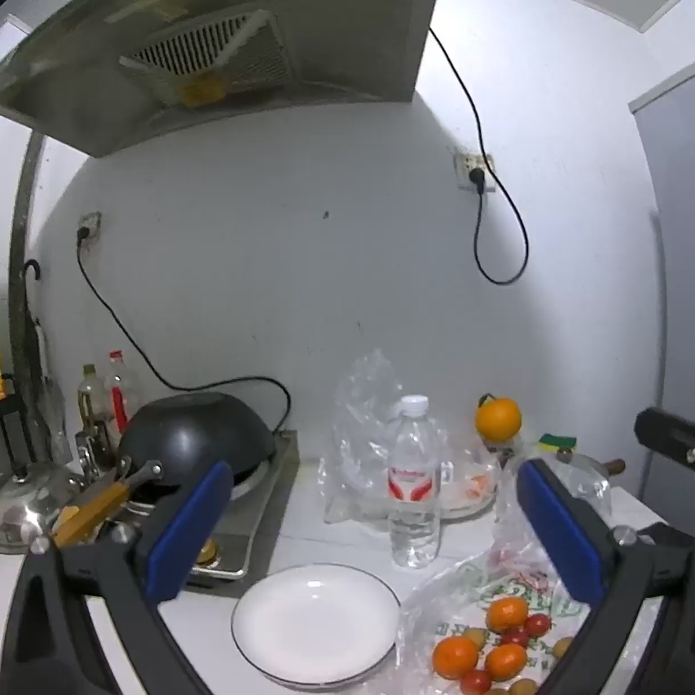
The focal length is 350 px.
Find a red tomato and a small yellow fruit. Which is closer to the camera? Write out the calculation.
Red tomato: at (537, 625), depth ≈ 24.3 cm
Small yellow fruit: at (497, 418), depth ≈ 62.8 cm
Comparison: 24.3 < 62.8
Closer: red tomato
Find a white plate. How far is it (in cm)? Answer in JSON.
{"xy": [315, 627], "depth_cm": 28.7}
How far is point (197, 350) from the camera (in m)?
0.71
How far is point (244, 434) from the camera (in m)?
0.54
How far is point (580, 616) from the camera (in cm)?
24.8
